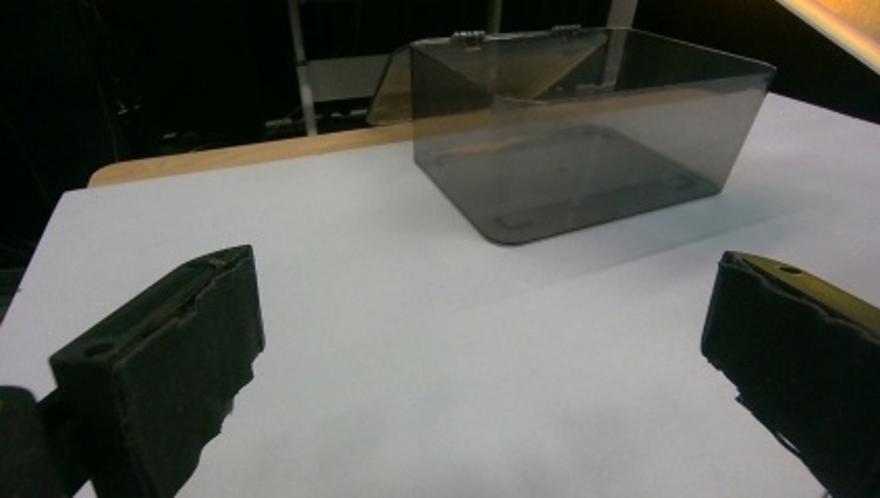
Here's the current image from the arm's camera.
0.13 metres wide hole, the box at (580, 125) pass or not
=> No.
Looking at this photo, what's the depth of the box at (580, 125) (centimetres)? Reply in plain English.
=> The camera sees the box at (580, 125) at a depth of 26.8 centimetres.
